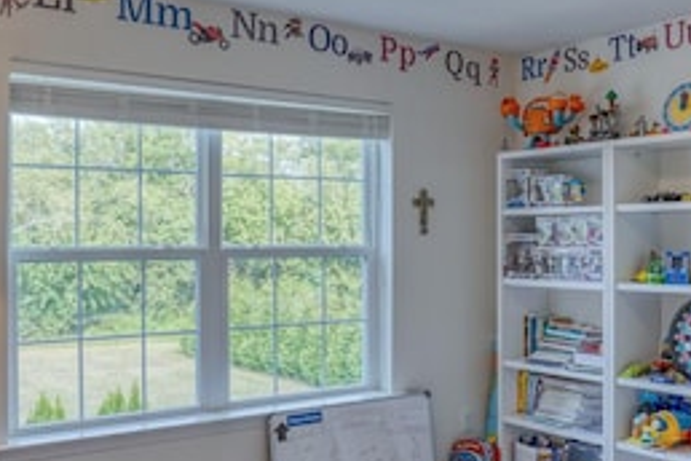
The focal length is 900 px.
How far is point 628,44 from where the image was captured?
4159 mm

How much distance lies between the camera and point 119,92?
3742mm

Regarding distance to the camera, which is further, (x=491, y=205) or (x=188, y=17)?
(x=491, y=205)

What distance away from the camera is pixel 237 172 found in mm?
4020

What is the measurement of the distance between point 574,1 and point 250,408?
2.23m

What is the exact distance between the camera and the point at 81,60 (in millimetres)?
3625

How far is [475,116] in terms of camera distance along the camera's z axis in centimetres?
461

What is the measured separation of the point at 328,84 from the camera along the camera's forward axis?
4.15 m

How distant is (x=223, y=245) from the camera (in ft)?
13.1

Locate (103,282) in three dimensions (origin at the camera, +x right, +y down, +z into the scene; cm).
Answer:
(-95, 21, 376)

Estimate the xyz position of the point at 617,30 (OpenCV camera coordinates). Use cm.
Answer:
(129, -95, 416)

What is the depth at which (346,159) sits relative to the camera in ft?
14.2

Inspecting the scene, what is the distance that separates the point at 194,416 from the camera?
153 inches

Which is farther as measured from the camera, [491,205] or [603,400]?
[491,205]

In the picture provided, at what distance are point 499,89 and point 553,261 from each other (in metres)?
1.00

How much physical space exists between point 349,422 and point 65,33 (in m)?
2.02

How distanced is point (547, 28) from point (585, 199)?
829mm

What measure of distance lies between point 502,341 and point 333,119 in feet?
4.50

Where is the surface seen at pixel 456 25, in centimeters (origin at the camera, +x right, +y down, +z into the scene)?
(52, -95, 413)

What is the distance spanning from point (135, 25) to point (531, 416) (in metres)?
2.53
